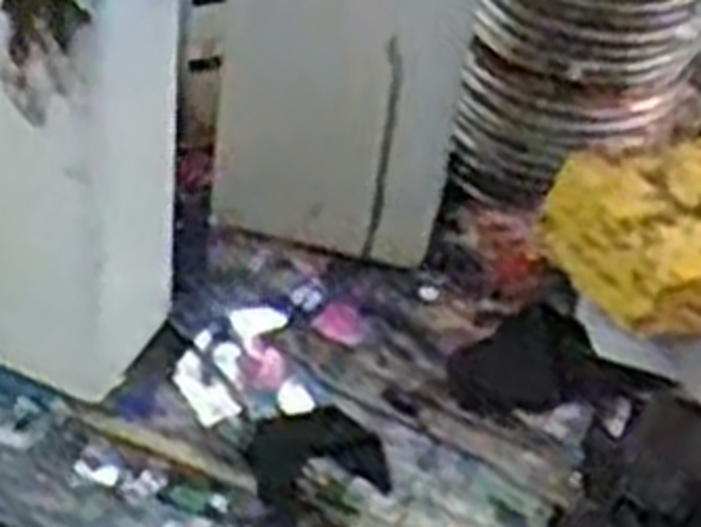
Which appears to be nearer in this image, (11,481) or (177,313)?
(11,481)

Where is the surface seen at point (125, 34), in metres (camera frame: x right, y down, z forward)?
(-0.072, -0.074, 0.513)

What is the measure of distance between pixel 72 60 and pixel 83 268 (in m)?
0.092

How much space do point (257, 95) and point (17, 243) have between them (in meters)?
0.130

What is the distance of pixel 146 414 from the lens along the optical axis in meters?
0.618

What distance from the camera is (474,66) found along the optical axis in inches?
27.36

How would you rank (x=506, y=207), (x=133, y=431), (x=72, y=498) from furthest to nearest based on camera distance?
(x=506, y=207) > (x=133, y=431) > (x=72, y=498)

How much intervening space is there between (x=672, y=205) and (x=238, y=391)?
0.179m

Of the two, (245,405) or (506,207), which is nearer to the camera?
(245,405)

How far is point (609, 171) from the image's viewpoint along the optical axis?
2.036 ft

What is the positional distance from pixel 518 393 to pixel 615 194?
92 millimetres

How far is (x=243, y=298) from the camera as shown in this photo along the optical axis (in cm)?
66.8

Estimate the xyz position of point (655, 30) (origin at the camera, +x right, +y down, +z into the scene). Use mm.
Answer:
(122, -93, 662)

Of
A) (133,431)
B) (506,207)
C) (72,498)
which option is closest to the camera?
(72,498)

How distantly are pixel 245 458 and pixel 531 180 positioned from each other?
0.197 meters

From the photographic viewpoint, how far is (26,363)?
621mm

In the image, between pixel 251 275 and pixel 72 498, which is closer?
pixel 72 498

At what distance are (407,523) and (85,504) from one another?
134 mm

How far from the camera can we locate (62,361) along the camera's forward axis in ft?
2.005

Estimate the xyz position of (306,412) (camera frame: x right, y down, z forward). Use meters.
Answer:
(-0.017, 0.057, 0.621)

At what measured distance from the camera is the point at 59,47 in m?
0.502

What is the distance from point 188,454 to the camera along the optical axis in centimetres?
61.1

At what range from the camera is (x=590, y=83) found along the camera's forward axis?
0.684 meters
